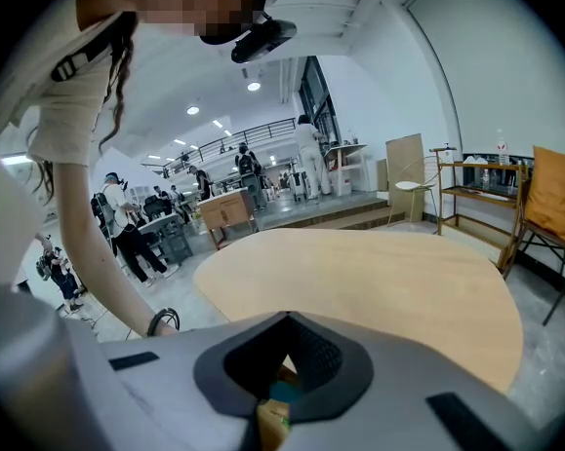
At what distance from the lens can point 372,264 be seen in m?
0.33

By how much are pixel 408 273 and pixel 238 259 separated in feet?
1.82

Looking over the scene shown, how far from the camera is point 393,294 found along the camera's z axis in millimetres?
223

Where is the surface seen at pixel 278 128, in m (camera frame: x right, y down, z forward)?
(-0.146, -3.328, 4.619)

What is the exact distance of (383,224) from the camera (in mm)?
1550

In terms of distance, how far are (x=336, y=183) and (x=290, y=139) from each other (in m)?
2.92

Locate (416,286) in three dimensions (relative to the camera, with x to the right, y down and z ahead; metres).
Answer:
(0.266, 0.117, 0.217)

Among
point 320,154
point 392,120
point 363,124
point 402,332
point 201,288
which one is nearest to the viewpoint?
point 402,332

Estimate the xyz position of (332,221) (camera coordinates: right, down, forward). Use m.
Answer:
(0.629, -0.054, 1.819)

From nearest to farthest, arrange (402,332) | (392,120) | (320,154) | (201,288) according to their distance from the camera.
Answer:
(402,332)
(201,288)
(392,120)
(320,154)

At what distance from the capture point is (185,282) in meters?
1.56

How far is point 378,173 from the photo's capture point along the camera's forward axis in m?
2.03

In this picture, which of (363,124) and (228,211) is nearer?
(228,211)

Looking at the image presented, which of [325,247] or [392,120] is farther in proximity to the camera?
[392,120]

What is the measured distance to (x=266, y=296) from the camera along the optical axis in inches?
12.82

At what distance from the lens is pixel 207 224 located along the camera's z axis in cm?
182.0

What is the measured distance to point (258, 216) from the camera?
2438 mm

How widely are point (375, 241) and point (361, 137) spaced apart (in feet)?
8.73

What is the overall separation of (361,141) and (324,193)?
1215mm

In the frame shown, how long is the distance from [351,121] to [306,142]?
0.98 m

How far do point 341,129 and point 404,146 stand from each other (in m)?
1.92

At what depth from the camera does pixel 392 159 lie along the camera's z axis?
5.374 feet
